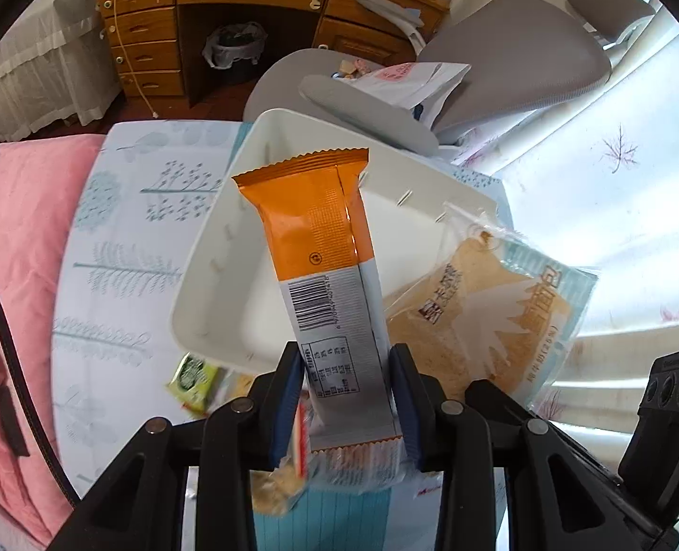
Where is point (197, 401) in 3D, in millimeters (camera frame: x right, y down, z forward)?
(-137, 121, 239)

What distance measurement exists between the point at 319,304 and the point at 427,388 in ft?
0.157

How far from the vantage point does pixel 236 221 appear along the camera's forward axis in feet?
0.945

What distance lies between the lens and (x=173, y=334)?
187mm

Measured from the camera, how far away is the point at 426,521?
0.276m

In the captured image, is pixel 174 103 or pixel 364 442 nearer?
pixel 364 442

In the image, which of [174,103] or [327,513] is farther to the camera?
[174,103]

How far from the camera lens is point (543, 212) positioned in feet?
1.198

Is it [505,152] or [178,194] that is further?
[505,152]

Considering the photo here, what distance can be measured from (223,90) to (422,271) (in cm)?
125.2

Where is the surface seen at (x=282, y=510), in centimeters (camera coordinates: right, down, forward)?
(-6.0, 24.2, 22.5)

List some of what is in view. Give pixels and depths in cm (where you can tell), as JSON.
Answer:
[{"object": "white bin", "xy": [212, 260], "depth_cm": 25.3}, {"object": "bread bag", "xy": [496, 308]}, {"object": "green packet", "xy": [192, 376], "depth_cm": 24.3}, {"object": "tree-print tablecloth", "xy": [122, 241], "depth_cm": 26.4}, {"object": "orange-and-grey snack packet", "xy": [323, 260], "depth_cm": 10.3}, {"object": "pink quilt", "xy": [16, 241]}]

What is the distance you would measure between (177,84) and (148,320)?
1.103 metres

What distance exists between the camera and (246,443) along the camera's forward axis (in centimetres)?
6.6

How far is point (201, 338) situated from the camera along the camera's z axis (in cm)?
24.7

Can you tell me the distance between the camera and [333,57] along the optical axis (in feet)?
2.158

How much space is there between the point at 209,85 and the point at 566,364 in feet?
5.018

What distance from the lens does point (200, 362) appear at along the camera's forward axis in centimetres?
24.8
